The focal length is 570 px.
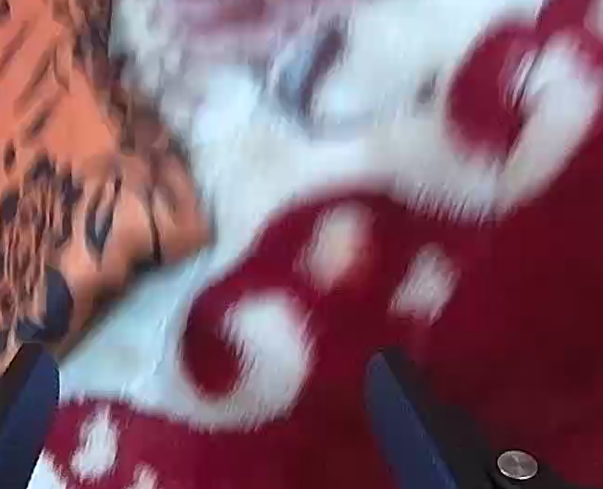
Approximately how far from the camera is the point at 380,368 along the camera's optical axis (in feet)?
0.342

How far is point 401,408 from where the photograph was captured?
9.4cm

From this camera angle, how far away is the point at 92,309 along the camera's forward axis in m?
0.161

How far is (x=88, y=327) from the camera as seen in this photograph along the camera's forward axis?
6.47 inches

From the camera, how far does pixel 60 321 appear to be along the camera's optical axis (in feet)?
0.529

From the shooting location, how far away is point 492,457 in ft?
0.263

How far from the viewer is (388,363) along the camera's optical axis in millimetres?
103

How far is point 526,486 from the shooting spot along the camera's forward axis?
7.3cm

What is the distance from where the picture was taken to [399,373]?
0.101 meters

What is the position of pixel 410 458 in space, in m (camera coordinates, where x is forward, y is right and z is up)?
(0.089, 0.019, -0.035)
